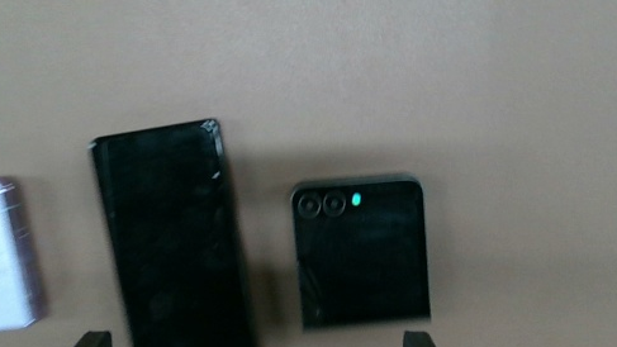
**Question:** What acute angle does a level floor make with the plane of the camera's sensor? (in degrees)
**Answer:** 10

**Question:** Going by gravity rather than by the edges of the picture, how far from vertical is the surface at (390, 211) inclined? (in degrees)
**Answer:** 87

